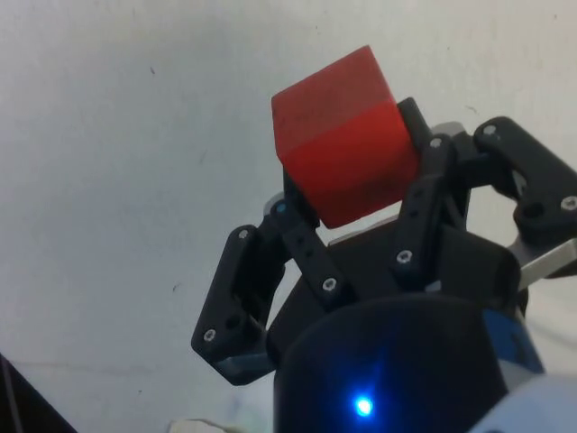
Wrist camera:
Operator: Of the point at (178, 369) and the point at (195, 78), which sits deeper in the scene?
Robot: the point at (178, 369)
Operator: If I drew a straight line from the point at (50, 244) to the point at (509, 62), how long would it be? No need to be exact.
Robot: 434 mm
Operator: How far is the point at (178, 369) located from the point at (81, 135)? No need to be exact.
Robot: 350 mm
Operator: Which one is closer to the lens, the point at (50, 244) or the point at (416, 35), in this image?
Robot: the point at (416, 35)
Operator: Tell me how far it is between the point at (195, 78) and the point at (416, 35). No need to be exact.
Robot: 168 mm
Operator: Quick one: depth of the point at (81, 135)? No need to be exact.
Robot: 445 mm
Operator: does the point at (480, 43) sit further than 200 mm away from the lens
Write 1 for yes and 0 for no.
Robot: 1
